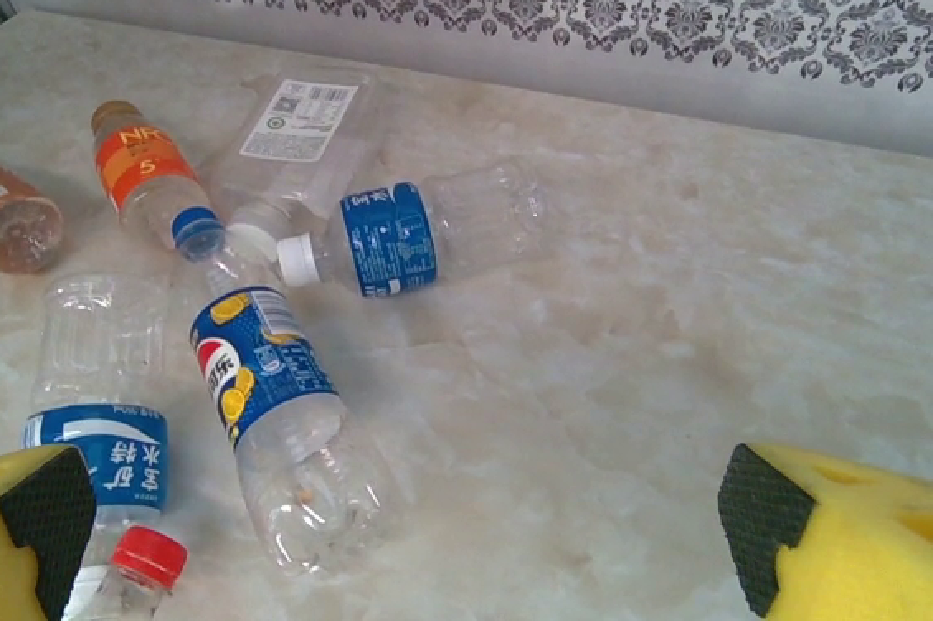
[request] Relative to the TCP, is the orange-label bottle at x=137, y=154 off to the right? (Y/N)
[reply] N
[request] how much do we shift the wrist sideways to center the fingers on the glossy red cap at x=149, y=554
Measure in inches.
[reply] For the glossy red cap at x=149, y=554: 4 inches to the left.
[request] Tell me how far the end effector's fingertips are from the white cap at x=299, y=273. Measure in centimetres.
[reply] approx 29 centimetres
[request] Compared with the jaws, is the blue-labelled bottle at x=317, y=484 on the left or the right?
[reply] Left, as far as I can tell.
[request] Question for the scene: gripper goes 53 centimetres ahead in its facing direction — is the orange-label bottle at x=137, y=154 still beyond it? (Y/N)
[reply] N
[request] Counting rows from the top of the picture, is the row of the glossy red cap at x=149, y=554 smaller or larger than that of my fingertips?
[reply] The row number is larger for the glossy red cap at x=149, y=554.
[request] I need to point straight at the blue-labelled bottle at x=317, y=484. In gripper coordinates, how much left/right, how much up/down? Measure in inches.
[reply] The sideways and vertical offset from the gripper's axis to the blue-labelled bottle at x=317, y=484 is 1 inch to the left and 6 inches down.
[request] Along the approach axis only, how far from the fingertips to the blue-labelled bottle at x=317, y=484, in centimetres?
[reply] Roughly 14 centimetres ahead of the tips.
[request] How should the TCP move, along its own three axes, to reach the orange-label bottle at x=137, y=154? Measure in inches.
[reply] In the end effector's own frame, reaching the orange-label bottle at x=137, y=154 takes a move of 7 inches to the left, 3 inches down and 14 inches forward.
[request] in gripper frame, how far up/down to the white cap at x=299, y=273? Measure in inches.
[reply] The up/down offset of the white cap at x=299, y=273 from the tool axis, in the gripper frame, is 5 inches down.
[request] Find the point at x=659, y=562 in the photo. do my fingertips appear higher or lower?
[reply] The fingertips are higher in the photo.
